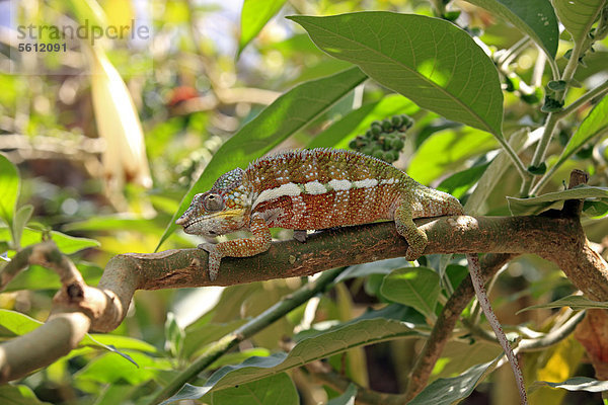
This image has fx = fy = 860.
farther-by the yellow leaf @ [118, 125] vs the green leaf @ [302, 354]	25.6 centimetres
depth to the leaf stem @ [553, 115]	47.6 centimetres
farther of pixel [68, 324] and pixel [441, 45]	pixel [441, 45]
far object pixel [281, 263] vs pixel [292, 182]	pixel [292, 182]
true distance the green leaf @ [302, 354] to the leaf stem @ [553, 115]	19.3 centimetres
